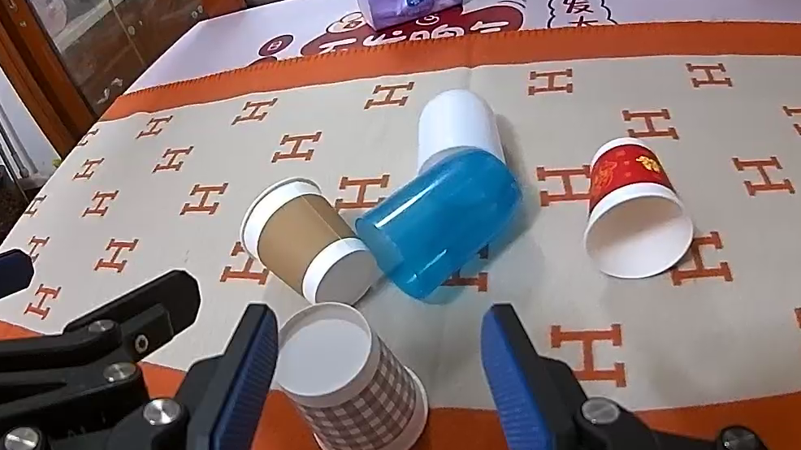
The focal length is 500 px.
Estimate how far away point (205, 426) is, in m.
0.076
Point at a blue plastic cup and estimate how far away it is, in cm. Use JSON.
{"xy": [442, 220], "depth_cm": 31.7}
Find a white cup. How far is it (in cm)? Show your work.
Position in the image: (458, 123)
Edges: (417, 131), (498, 124)
Apparent size = √((498 - 417)² + (131 - 124)²) = 81 px
Real size ≈ 6.6 cm
Distance = focal length × real size / apparent size = 500 × 6.6 / 81 = 40.7 cm
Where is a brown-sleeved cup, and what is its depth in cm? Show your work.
Position in the image: (308, 232)
Edges: (259, 196), (361, 298)
Apparent size = √((361 - 259)² + (298 - 196)²) = 144 px
Real size ≈ 10.3 cm
Distance = focal length × real size / apparent size = 500 × 10.3 / 144 = 35.8 cm
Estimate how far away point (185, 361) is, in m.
0.346
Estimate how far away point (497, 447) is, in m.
0.247
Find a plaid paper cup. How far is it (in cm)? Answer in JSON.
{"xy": [357, 387], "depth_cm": 21.6}
